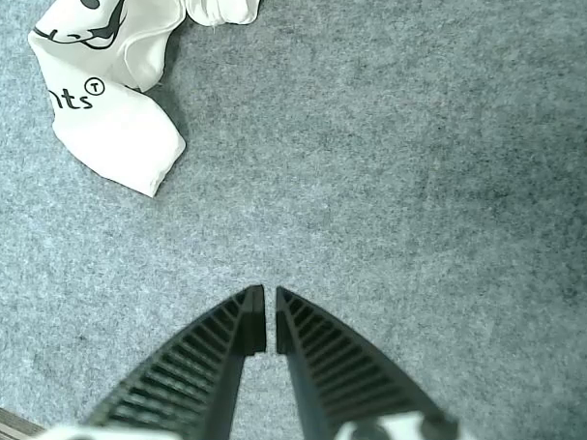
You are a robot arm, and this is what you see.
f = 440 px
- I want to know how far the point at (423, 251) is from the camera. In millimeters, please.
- 264mm
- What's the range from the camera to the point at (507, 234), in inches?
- 9.9in
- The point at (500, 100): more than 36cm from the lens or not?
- no
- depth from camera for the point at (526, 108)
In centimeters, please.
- 25.3cm
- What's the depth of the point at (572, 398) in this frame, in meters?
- 0.239m
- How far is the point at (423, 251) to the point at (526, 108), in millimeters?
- 100mm
